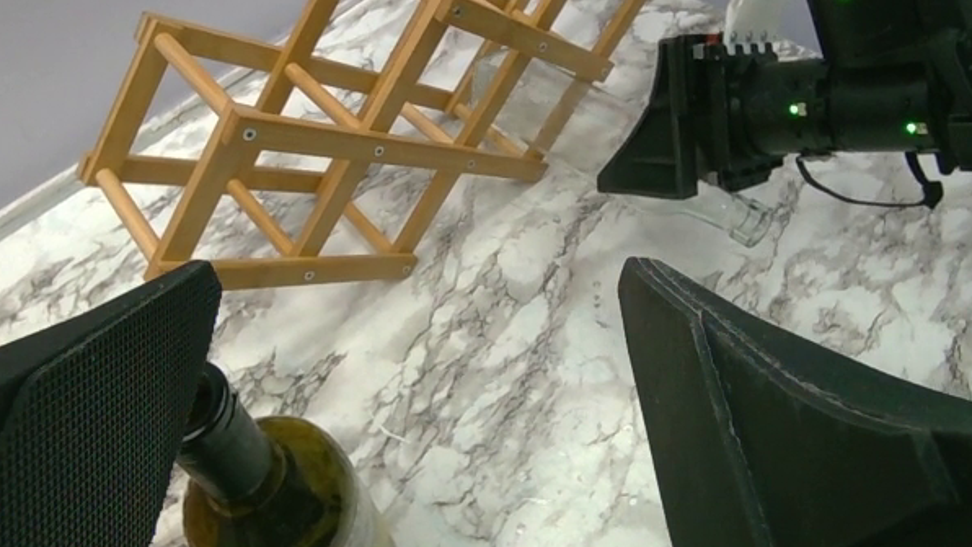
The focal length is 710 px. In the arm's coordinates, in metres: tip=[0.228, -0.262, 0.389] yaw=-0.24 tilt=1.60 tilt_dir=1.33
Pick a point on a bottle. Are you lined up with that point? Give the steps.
Bottle: pixel (279, 511)
Spot straight below the gripper: below the picture
Offset right in the picture ~ -0.072 m
Offset up in the picture ~ 0.005 m
Picture right, in the arm's axes = (cos(yaw), sin(yaw)) = (cos(-0.24), sin(-0.24)) = (0.971, -0.238)
Picture up, in the arm's axes = (-sin(yaw), cos(yaw)) = (0.238, 0.971)
Move = offset right * picture right + offset up * picture up = -0.072 * (0.971, -0.238) + 0.005 * (0.238, 0.971) = (-0.069, 0.022) m
Goal = tip + move = (0.228, -0.262) + (-0.069, 0.022) = (0.159, -0.240) m
Length of the move = sqrt((-0.069)**2 + 0.022**2) = 0.072 m
Lined up (within 0.02 m)? 0.072 >= 0.02, so no
